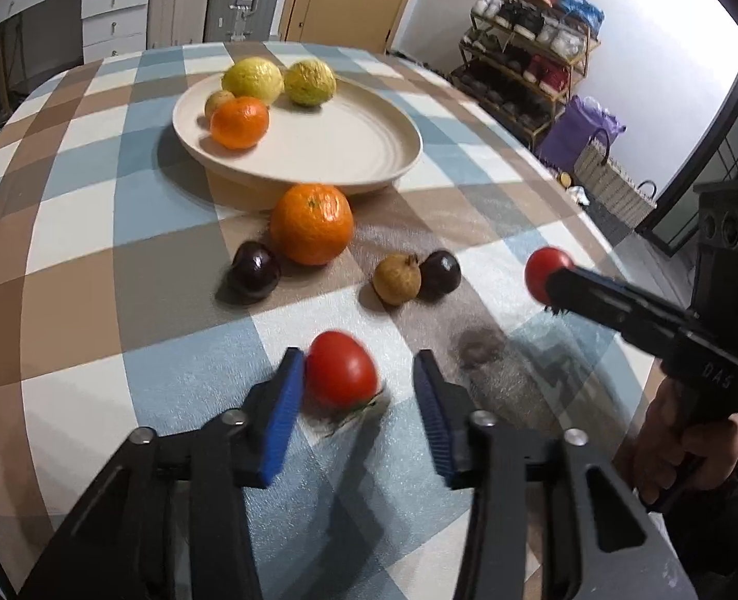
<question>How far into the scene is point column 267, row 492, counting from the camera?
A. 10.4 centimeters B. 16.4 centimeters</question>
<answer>A. 10.4 centimeters</answer>
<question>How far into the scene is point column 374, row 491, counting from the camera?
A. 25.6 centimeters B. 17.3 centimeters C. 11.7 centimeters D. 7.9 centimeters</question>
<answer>C. 11.7 centimeters</answer>
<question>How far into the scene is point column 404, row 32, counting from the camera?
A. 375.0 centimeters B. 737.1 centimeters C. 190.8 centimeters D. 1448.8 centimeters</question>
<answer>C. 190.8 centimeters</answer>
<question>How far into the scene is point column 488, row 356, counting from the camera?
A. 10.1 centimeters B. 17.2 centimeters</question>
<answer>B. 17.2 centimeters</answer>
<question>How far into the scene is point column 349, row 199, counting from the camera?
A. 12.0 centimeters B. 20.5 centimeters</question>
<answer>B. 20.5 centimeters</answer>
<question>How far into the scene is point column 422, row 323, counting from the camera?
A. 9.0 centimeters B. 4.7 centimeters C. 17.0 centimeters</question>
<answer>C. 17.0 centimeters</answer>
